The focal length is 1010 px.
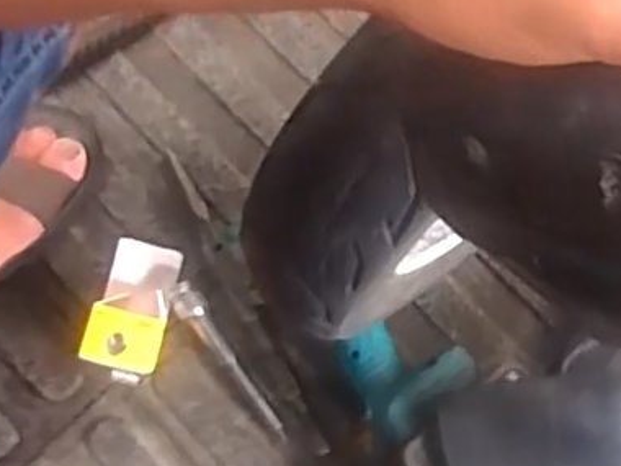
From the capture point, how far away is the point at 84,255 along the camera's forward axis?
0.766m

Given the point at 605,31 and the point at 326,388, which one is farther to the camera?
the point at 326,388

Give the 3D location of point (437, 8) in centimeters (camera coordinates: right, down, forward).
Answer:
(3.0, -5.3, 23.5)

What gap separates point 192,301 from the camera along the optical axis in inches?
29.15

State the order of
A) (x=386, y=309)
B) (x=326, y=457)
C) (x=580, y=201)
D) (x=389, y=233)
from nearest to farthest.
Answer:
(x=580, y=201) < (x=389, y=233) < (x=386, y=309) < (x=326, y=457)

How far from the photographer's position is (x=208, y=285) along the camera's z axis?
0.750 meters

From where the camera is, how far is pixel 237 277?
703 mm

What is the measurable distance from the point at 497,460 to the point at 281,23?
1.188 feet

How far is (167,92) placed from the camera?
78.3 cm

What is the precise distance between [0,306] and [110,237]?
0.307ft

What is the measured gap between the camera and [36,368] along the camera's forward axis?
75.4 centimetres

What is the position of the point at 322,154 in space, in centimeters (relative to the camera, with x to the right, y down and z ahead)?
(0.5, -3.3, 42.9)

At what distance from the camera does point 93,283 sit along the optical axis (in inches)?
29.88

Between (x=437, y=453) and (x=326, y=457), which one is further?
(x=326, y=457)

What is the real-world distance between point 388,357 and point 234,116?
221mm

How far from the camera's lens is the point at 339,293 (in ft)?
1.541

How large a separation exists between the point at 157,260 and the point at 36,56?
30.4 cm

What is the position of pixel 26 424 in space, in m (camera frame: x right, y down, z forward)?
(-0.204, 0.138, 0.752)

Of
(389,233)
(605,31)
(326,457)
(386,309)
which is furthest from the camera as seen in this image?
(326,457)

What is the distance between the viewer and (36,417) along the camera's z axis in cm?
75.2

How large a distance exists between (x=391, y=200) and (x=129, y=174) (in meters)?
0.393

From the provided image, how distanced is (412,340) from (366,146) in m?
0.354

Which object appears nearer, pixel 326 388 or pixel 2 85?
pixel 2 85
